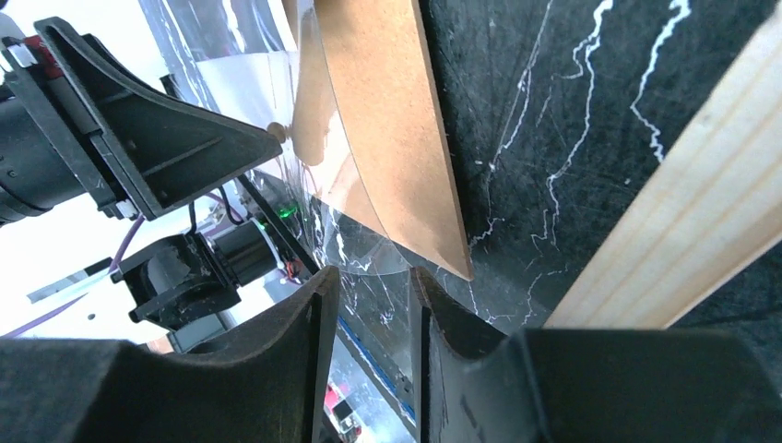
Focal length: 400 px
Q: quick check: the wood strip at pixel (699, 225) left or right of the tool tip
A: right
